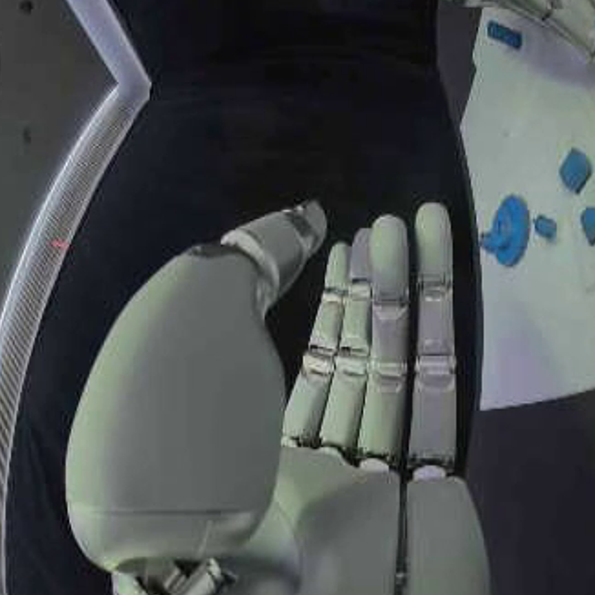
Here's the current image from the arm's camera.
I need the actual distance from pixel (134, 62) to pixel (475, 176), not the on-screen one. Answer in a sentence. The distance is about 225.3 centimetres.
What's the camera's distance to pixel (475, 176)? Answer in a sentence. It's roughly 32.1 centimetres from the lens.
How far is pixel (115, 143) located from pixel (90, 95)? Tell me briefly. About 35.0 centimetres, straight-line.
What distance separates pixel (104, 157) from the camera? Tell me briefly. Estimated at 126.9 centimetres.
